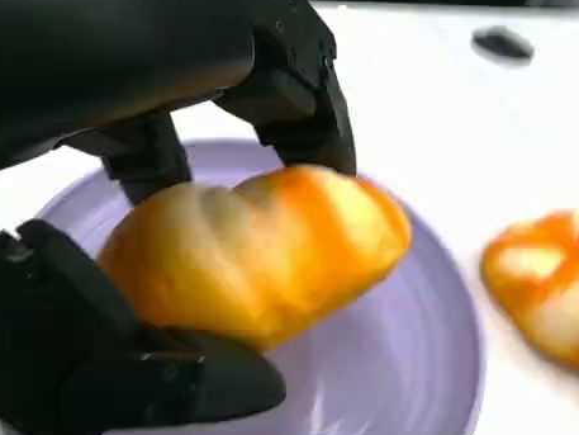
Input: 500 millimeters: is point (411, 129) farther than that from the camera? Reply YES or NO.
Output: NO.
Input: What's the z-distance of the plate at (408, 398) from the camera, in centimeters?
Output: About 20.3 centimeters from the camera.
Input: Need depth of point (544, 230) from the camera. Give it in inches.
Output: The camera is 10.2 inches from point (544, 230).
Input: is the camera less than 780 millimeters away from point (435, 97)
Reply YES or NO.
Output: YES.
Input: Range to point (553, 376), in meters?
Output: Looks like 0.227 meters.
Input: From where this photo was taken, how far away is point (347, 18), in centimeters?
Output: 46.3 centimeters from the camera.
